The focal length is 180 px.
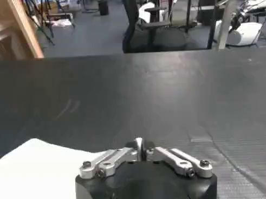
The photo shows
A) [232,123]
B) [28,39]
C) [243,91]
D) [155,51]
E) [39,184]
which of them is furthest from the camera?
[155,51]

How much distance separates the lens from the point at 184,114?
0.268 meters

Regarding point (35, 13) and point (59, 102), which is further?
point (35, 13)

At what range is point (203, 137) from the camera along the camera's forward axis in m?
0.230

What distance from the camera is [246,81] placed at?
0.327 meters

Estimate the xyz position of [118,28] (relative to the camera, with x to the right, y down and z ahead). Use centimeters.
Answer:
(-30.6, -146.9, 368.0)

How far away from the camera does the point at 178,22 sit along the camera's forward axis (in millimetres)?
3391

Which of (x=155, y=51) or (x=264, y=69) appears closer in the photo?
(x=264, y=69)

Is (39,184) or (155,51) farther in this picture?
(155,51)

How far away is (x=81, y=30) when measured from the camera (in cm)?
383.3

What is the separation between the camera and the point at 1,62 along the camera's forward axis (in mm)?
487

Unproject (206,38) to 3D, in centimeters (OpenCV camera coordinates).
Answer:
(118.9, -98.2, 285.4)

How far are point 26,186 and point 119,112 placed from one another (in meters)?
0.153

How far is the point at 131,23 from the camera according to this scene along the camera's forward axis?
140.0 cm

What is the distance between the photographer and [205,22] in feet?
11.238

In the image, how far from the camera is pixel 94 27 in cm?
388.2

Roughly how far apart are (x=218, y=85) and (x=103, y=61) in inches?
10.53

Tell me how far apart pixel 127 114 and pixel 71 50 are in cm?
296.9

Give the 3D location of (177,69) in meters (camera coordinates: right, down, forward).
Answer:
(0.096, -0.064, 0.380)

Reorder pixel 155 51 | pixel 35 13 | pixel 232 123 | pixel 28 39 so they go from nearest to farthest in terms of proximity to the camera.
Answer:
pixel 232 123
pixel 28 39
pixel 155 51
pixel 35 13

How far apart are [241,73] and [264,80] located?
0.040 m

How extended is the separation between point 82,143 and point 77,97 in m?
0.116

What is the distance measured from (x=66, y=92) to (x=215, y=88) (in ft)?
0.908
